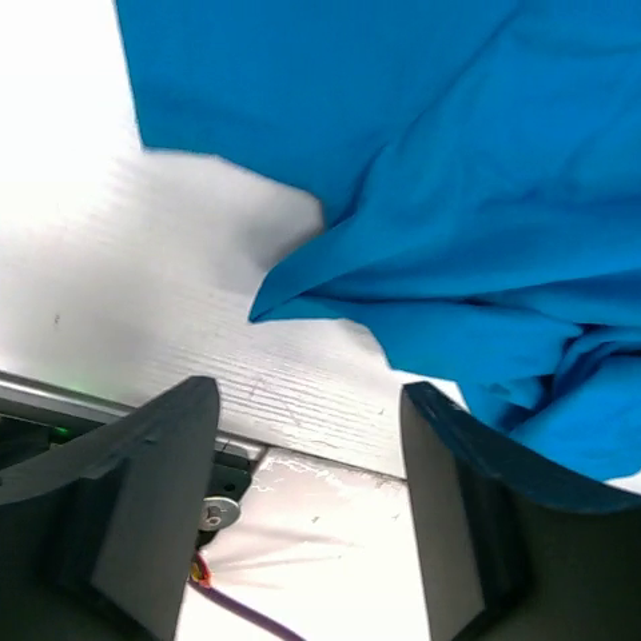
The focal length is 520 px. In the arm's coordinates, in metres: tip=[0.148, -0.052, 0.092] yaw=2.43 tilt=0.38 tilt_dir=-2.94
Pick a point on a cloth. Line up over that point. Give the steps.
Cloth: pixel (533, 172)
Going straight down, the gripper lands at: (270, 270)
Error right in the picture ≈ 0.112 m
Error up in the picture ≈ 0.032 m
Picture right, in the arm's axes = (cos(yaw), sin(yaw)) = (cos(2.43), sin(2.43)) = (-0.757, 0.653)
Picture up, in the arm's axes = (-sin(yaw), cos(yaw)) = (-0.653, -0.757)
Move = error right × picture right + error up × picture up = 0.112 × (-0.757, 0.653) + 0.032 × (-0.653, -0.757) = (-0.106, 0.049) m
Goal = tip + move = (0.148, -0.052) + (-0.106, 0.049) = (0.042, -0.003) m
Length of the move = √((-0.106)² + 0.049²) = 0.117 m
Lined up to begin with (within 0.02 m)? 0.117 ≥ 0.02, so no
